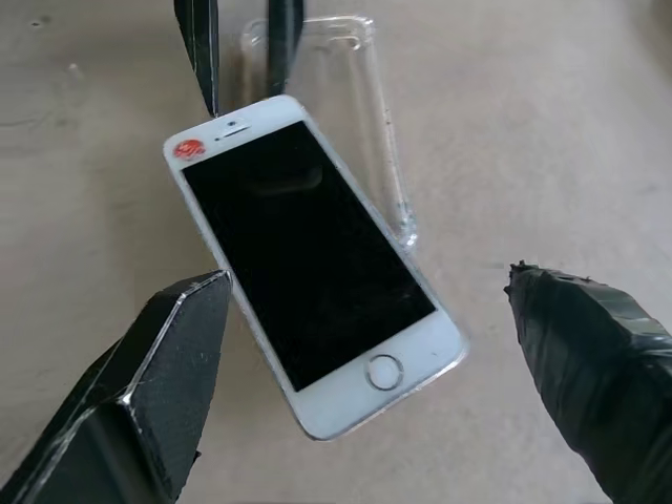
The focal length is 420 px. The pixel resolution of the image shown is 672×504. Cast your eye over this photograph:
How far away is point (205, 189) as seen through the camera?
0.463ft

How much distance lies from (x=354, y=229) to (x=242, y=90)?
0.301 ft

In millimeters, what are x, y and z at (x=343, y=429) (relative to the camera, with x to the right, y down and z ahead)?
(4, 47, 109)

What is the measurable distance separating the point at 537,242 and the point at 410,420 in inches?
3.25

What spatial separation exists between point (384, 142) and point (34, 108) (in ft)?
0.498

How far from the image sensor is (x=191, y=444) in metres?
0.075

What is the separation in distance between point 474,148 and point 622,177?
0.199ft

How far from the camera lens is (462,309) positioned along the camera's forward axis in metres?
0.144

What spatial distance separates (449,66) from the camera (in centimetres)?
19.5

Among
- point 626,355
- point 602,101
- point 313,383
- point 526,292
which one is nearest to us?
point 626,355

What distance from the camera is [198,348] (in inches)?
3.14

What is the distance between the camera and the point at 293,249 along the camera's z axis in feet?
0.431

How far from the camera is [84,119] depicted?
0.570 feet

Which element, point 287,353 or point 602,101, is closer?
point 287,353

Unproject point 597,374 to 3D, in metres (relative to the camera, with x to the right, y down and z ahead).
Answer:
(0.044, 0.020, 0.067)

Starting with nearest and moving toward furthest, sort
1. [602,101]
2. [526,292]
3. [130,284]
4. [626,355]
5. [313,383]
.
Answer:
[626,355]
[526,292]
[313,383]
[130,284]
[602,101]

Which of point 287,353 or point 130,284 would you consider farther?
point 130,284

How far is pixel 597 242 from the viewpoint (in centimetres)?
15.6

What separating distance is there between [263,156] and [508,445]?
12.3 cm

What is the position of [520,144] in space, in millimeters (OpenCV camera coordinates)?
(81, -46, 176)

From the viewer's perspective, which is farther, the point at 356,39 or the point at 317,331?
the point at 356,39

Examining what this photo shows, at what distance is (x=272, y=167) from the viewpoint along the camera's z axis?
146 mm
